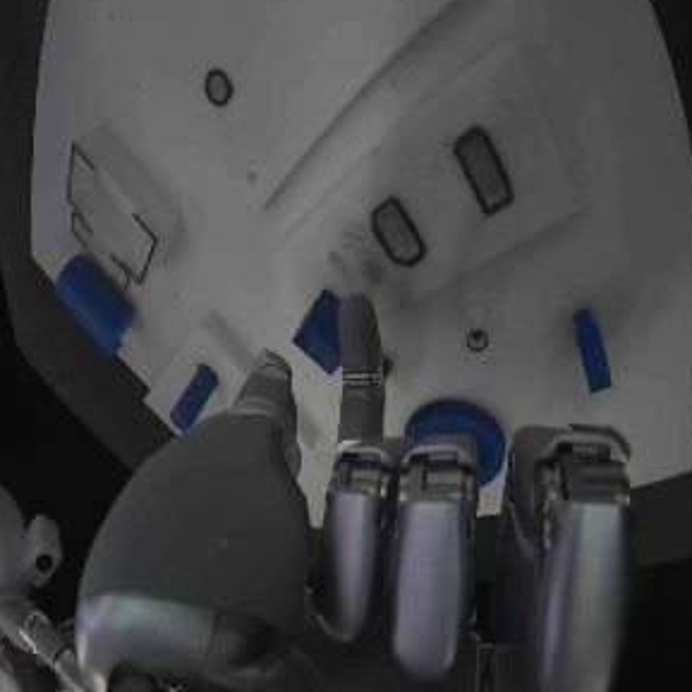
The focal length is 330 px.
Work out how far the spot at pixel (290, 211) is from the camera's viewpoint. [cm] Roughly is fine. about 14 centimetres
At which pixel can you see a small blue peg, and how far away, in cm? (317, 326), 13 centimetres
